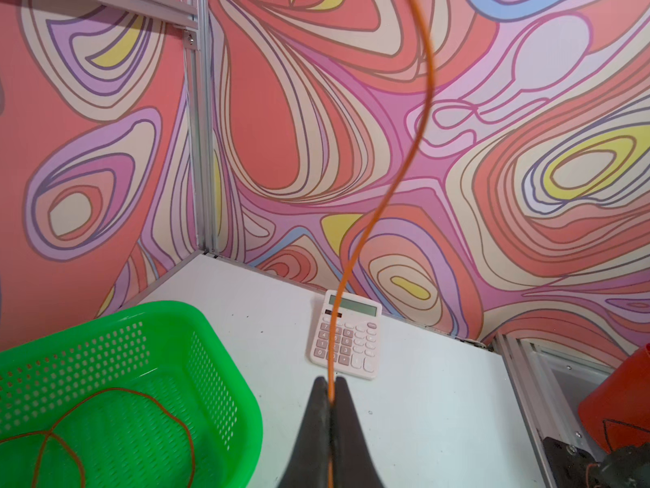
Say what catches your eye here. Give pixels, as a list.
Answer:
- orange cable (382, 202)

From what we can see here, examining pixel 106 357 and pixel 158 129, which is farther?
pixel 158 129

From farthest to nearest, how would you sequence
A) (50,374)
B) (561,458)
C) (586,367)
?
1. (586,367)
2. (561,458)
3. (50,374)

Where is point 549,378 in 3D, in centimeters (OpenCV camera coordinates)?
(43.9, 24.6, 53.2)

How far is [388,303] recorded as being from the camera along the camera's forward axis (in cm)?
66.4

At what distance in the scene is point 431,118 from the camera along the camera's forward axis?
1.519ft

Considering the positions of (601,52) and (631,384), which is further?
(631,384)

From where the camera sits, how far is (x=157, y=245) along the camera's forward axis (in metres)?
0.581

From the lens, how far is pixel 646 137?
1.311 feet

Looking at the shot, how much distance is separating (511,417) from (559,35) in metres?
0.550

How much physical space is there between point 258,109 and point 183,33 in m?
0.170

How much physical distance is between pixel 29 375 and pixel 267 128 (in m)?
0.486

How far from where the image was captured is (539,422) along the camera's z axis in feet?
1.498

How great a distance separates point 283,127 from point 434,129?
28.7 centimetres

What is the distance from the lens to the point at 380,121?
0.488 meters

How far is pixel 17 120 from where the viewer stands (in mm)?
327

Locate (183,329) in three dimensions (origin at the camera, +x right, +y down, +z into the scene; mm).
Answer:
(-203, 114, 394)

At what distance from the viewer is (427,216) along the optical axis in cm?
54.0
